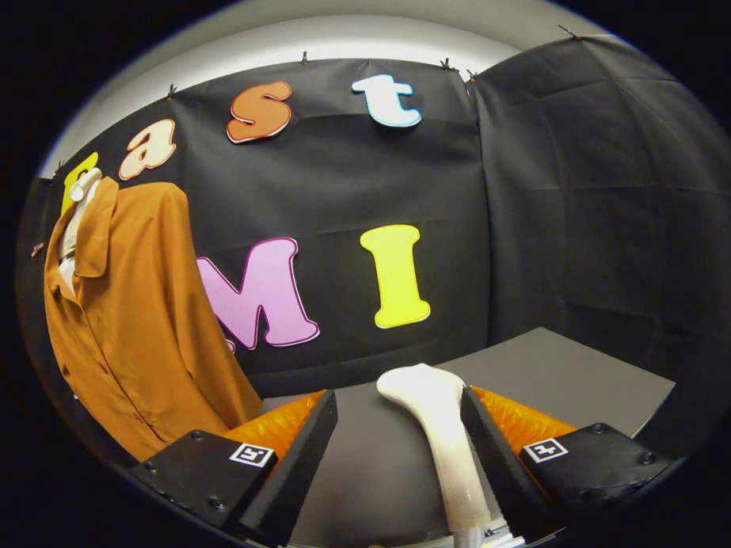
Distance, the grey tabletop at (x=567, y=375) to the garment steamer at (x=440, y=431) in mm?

201 millimeters

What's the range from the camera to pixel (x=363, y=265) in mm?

723 millimeters.

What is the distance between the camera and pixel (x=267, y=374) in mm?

Pixel (x=267, y=374) sits about 682 millimeters away.

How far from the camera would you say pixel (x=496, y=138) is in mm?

Maybe 719 millimeters.

